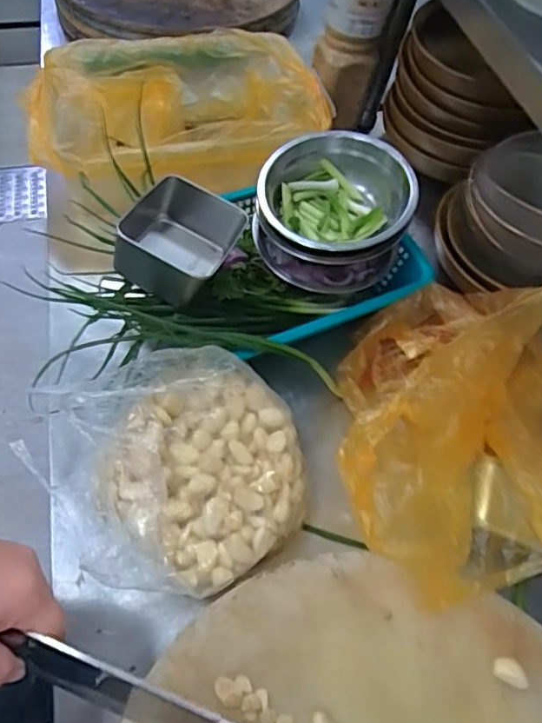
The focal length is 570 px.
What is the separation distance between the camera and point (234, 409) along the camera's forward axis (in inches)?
22.68

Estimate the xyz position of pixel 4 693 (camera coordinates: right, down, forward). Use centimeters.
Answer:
(-37.3, 45.5, 82.9)

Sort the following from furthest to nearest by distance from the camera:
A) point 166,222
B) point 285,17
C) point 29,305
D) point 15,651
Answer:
point 29,305 > point 285,17 > point 166,222 > point 15,651

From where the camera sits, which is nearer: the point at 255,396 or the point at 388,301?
the point at 255,396

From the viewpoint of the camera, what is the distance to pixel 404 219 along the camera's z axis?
0.617m

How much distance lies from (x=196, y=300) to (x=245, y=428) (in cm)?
14.4

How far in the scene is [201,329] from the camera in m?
0.574

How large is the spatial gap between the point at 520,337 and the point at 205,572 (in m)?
0.343

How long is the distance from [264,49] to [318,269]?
0.379 metres

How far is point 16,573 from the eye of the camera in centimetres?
35.2

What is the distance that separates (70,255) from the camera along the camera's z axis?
74.0 centimetres

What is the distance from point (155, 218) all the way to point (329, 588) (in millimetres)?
410

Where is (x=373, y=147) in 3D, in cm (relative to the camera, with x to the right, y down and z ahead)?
(11.6, -24.8, 64.7)

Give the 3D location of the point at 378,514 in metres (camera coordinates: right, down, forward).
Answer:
(0.067, 0.095, 0.399)

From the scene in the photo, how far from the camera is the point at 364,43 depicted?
0.766 m

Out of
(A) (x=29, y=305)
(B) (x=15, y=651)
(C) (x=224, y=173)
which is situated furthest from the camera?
(A) (x=29, y=305)

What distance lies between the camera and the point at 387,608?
51.2 cm

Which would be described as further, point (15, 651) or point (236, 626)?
point (236, 626)

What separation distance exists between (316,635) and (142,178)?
52.5 cm

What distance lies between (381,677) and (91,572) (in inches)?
10.43

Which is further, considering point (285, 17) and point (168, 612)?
point (285, 17)

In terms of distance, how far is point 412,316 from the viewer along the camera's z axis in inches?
25.92

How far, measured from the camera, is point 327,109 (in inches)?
30.12
